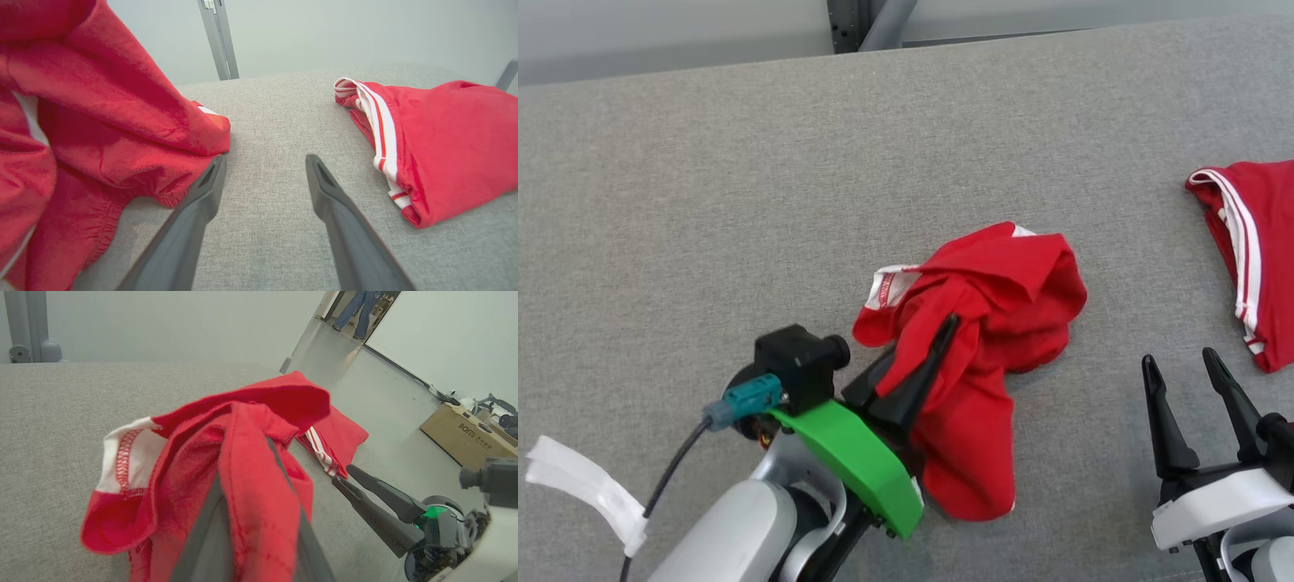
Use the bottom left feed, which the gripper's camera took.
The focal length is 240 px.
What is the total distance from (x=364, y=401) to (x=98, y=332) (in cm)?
206.8

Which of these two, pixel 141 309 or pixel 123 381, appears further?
pixel 141 309

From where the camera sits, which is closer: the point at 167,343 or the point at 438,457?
the point at 167,343

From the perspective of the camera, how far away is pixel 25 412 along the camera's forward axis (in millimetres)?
217

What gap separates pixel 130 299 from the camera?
565mm

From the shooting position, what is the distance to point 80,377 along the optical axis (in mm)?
294

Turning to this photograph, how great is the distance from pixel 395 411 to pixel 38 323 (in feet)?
8.209

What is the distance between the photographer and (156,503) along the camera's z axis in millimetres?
98

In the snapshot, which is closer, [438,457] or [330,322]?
[438,457]

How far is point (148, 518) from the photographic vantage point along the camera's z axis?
98 millimetres

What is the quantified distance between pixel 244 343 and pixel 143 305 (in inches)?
16.67

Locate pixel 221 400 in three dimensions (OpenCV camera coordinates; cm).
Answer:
(-1.7, -1.6, 10.5)

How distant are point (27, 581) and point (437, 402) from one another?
3.894m

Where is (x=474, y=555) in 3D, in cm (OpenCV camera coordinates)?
(14.4, 8.0, 16.2)

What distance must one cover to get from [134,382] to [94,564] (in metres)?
0.253

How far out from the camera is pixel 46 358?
1.713 ft

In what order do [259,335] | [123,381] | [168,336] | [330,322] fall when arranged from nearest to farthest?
[123,381]
[168,336]
[259,335]
[330,322]

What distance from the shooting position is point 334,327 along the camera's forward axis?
4.236m

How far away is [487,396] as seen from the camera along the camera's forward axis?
9.985 ft

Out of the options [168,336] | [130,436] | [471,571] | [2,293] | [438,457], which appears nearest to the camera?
[130,436]

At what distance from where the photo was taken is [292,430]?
10.7cm

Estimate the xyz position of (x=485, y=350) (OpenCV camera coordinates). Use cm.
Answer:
(281.2, -107.8, 299.0)

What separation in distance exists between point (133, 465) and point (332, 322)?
4816 mm
